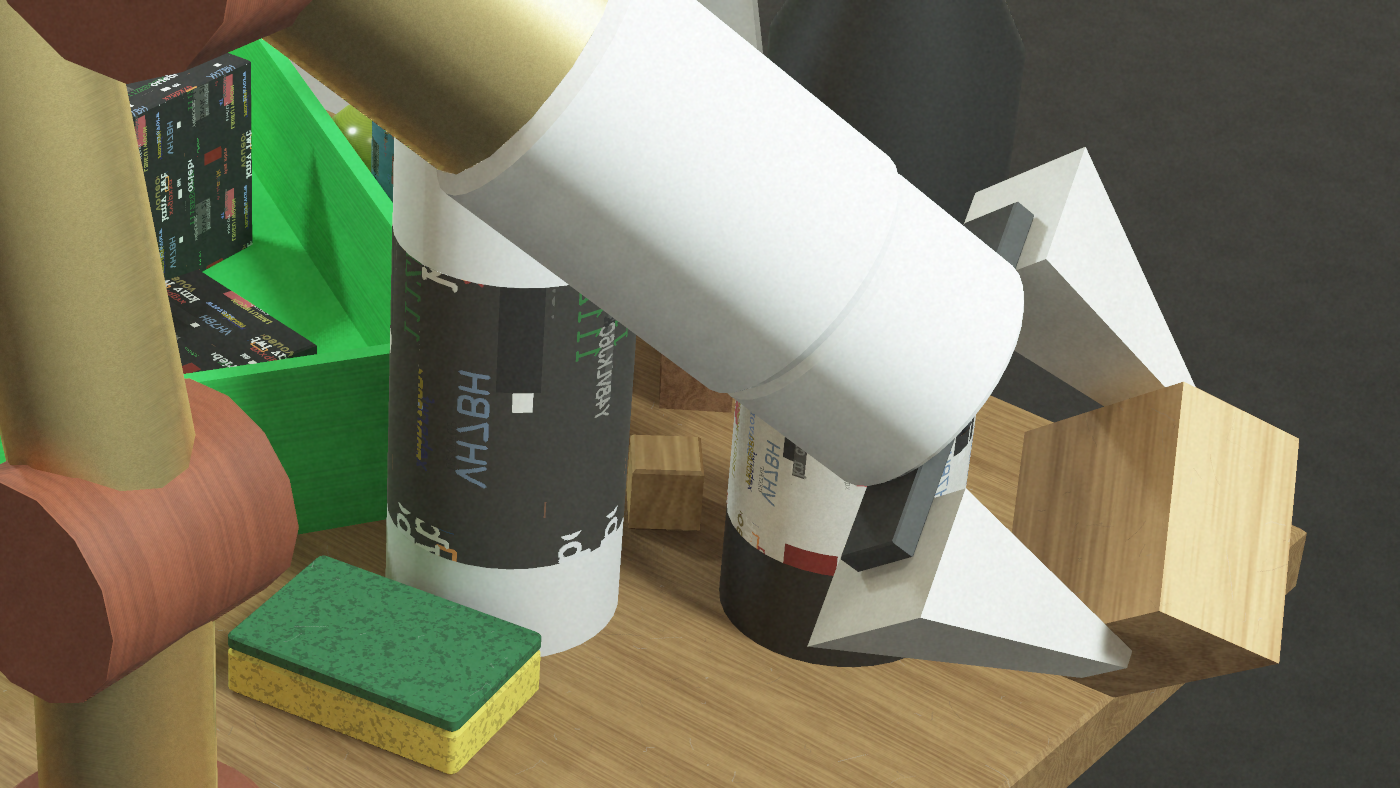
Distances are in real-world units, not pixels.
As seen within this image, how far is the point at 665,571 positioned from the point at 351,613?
0.139 meters

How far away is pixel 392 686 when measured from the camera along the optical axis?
1013mm

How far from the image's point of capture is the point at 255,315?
1.223m

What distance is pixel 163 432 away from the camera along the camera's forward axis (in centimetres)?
83.9

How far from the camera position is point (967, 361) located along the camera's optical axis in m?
0.590

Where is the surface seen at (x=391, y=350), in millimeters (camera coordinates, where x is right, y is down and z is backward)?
(-110, -15, -1046)

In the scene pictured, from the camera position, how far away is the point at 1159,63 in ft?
12.529

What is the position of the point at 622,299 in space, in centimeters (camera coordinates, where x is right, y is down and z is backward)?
(-1.5, -1.9, -57.8)

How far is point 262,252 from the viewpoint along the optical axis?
4.339ft

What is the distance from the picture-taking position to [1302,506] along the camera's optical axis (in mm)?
2906

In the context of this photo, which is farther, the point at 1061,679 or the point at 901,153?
the point at 1061,679

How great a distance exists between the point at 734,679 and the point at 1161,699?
0.566ft

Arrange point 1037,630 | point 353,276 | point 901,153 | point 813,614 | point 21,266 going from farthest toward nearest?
point 353,276 > point 813,614 > point 901,153 > point 21,266 > point 1037,630

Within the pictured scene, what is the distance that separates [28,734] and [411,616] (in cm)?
13.9

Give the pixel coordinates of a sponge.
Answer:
[385, 663]

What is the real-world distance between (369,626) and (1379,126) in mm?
2858

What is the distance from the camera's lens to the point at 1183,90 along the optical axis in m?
3.750

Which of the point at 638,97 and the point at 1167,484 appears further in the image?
the point at 1167,484
